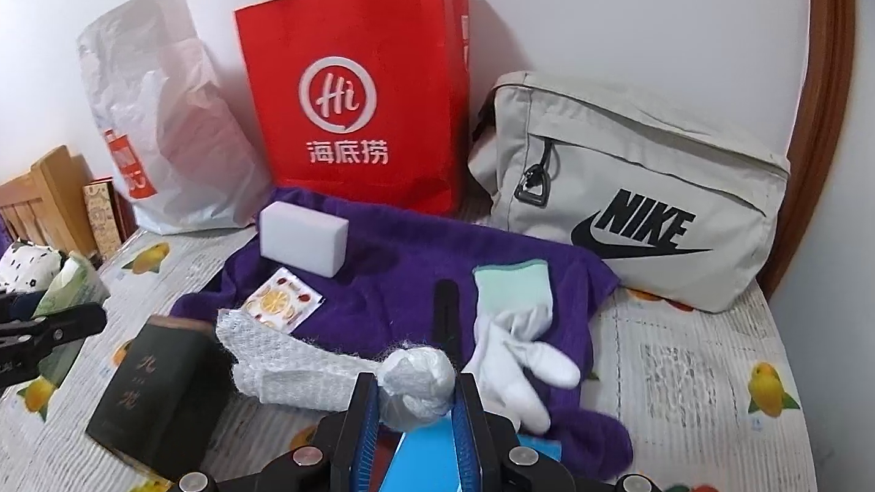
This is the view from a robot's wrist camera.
A vertical partition drawn in the image halfway between the white glove and the white sponge splits the picture in two. Which part holds the white sponge: left or right?

left

Which has fewer pixel columns between it and the image's left edge: the white glove or the fruit-print sachet seen at (280, 305)?

the fruit-print sachet

From which side should air be blown at the white sponge to move it toward the photo's middle, left or right?

left

